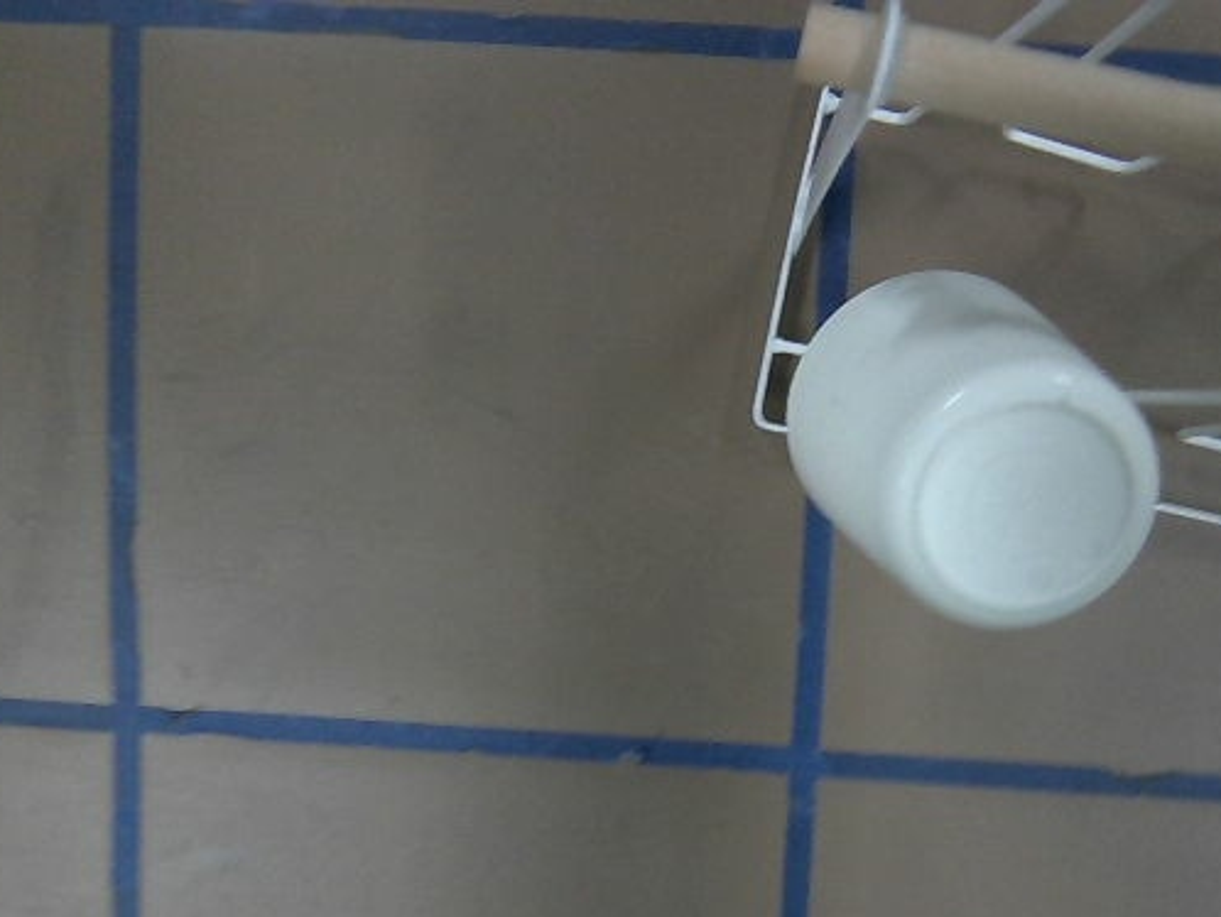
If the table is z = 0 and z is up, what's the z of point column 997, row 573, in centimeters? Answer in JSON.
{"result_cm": 15.7}

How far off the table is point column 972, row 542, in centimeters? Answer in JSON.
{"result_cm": 15.8}

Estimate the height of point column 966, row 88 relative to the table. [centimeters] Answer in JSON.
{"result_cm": 17.2}

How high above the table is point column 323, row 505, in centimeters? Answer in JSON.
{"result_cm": 0.0}

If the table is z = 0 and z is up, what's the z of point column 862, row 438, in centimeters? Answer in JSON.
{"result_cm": 13.9}

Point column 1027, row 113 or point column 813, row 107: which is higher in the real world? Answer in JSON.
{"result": "point column 1027, row 113"}

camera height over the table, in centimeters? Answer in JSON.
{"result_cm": 38.5}

